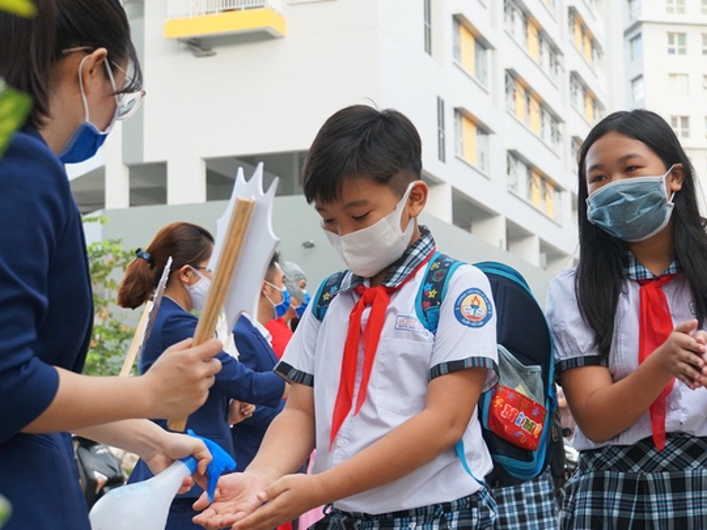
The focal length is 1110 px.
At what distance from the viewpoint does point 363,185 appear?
8.48 ft

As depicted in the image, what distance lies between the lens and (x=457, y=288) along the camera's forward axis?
2.53 m

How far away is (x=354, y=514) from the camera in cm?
254

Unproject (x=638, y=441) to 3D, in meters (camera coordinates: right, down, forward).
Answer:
(0.70, 0.44, 2.71)

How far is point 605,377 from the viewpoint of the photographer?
109 inches

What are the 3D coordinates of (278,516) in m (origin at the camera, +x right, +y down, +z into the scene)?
(-0.15, 0.50, 2.22)

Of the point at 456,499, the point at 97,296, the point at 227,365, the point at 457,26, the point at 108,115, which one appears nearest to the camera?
the point at 108,115

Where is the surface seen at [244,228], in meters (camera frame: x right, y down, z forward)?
(-0.15, -0.05, 1.54)

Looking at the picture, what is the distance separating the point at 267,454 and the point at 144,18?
70.1 ft

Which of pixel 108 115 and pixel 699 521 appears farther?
pixel 699 521

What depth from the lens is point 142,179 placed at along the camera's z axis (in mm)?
24206

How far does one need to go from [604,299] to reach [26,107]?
2373mm

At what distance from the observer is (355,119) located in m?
2.72

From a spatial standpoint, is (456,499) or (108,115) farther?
(456,499)

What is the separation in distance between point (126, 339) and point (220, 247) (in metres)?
13.8

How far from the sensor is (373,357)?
252 cm

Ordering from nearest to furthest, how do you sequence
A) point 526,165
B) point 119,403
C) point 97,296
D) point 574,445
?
point 119,403 → point 574,445 → point 97,296 → point 526,165

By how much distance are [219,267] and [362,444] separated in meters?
0.98

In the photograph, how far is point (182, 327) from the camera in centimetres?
439

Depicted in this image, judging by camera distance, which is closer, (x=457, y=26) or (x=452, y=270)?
(x=452, y=270)

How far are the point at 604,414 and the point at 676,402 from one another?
197 mm

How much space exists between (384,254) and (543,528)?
123cm

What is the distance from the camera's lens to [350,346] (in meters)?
2.56
